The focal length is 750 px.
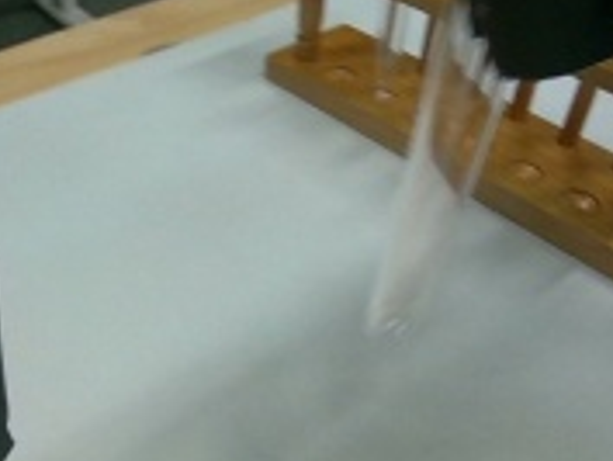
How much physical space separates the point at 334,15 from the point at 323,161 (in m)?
0.174

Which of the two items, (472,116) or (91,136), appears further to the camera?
(91,136)

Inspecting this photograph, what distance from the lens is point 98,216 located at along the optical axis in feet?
1.125

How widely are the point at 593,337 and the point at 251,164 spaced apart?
0.179 metres

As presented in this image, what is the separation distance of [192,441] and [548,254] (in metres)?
0.184

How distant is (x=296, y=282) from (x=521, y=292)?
0.096m

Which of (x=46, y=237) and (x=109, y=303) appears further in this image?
(x=46, y=237)

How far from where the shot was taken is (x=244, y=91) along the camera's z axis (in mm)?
437

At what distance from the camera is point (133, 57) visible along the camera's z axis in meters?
0.501

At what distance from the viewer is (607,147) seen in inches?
16.12

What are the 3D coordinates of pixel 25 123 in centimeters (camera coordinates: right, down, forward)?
(-15.1, -5.7, 39.6)

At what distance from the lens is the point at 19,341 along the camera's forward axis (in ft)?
0.925

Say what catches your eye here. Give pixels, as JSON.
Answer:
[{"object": "wooden peg rack", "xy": [514, 133]}]

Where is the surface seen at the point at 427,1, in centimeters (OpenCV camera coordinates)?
(5.4, -10.3, 34.7)

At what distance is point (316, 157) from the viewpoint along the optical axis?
1.283ft

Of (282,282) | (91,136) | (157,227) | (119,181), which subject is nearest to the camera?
(282,282)

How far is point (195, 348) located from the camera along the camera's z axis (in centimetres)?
28.7

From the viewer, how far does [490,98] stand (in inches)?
5.38
